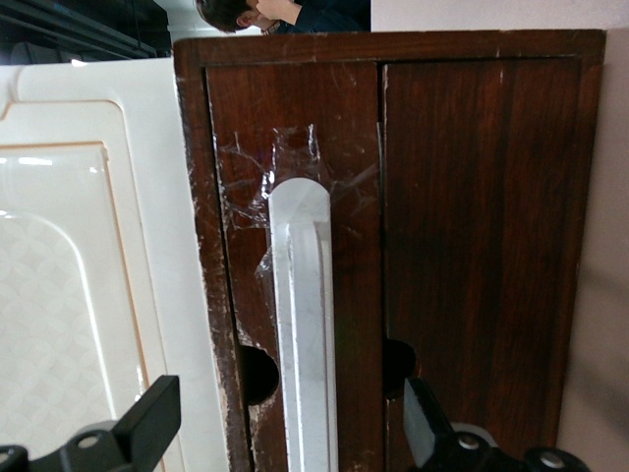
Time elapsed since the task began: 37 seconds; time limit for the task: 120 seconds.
Q1. Given the spot at x=191, y=75 and the spot at x=260, y=18, return the one farther from the camera.
A1. That would be the spot at x=260, y=18.

Q2. Depth of the cream panel at x=80, y=296 minus depth of the long white bar handle at x=306, y=325? Use cm. No need to be exact.
A2. The cream panel at x=80, y=296 is farther by 3 cm.

Q3. How far into the scene is the spot at x=392, y=204, counting from the camera? Use cm. No need to be exact.
A3. It's roughly 20 cm from the lens.

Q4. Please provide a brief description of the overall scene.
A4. The photograph shows a dark brown cabinet with a worn front, round cut-out holes and a long whitish bar fixed to it, with clear tape around one end of the bar. A glossy cream panel stands beside it, and part of a person is visible at the top edge. Black gripper fingers appear along the bottom edge.

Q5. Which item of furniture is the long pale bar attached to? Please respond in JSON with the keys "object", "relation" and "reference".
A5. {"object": "long pale bar", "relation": "on", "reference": "front of the dark brown cabinet"}

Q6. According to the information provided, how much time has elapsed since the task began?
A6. The elapsed time is 37 seconds.

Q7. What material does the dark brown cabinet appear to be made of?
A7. Wood or wood veneer

